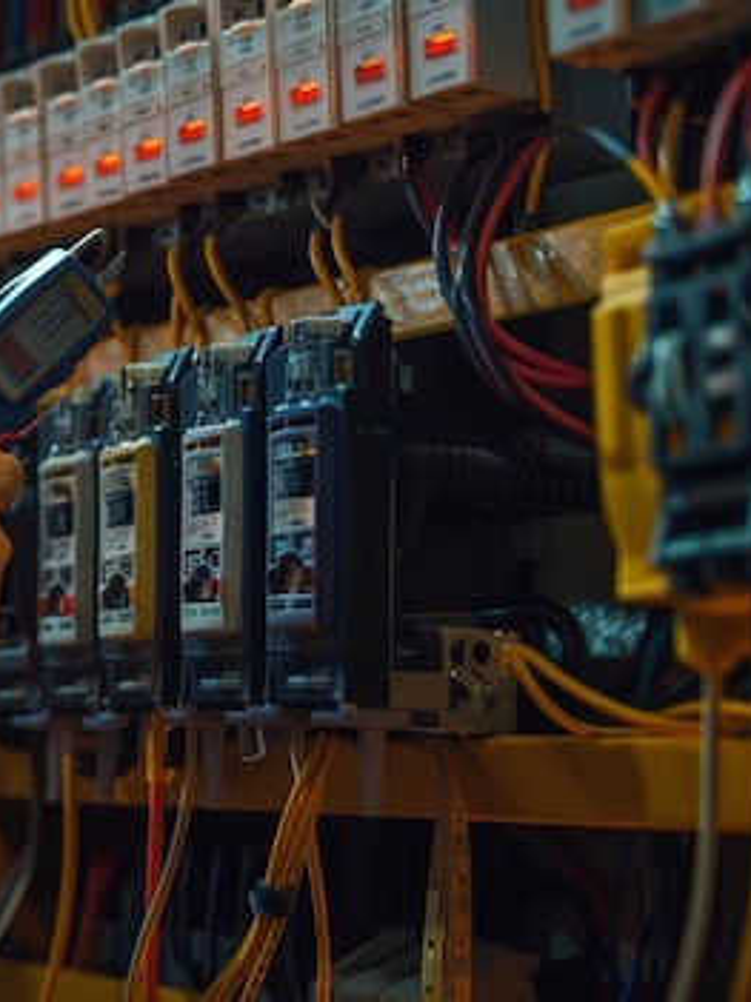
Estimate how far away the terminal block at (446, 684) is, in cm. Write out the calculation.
Opposite edges: (391, 682), (517, 682)
Actual span: about 2.8 cm
Apparent span = 517 - 391 = 126 px
Focal length: about 3320 px
Depth = focal length * actual span / apparent span = 3320 * 2.8 / 126 = 73.8 cm
